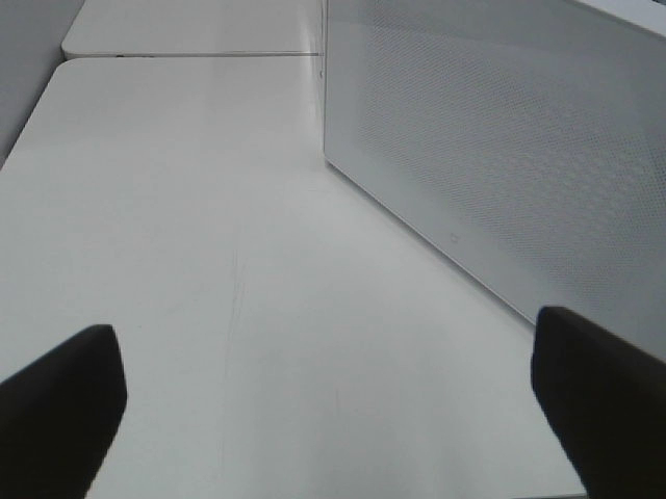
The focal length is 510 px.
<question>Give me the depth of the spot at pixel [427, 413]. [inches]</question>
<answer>14.9 inches</answer>
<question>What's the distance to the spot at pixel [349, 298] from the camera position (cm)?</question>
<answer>44.3 centimetres</answer>
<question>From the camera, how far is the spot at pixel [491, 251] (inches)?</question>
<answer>16.2 inches</answer>
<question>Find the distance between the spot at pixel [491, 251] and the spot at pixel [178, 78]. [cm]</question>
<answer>45.6 centimetres</answer>
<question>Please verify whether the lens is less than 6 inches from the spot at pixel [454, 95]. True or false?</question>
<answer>false</answer>
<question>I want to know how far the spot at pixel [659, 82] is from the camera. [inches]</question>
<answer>10.1 inches</answer>
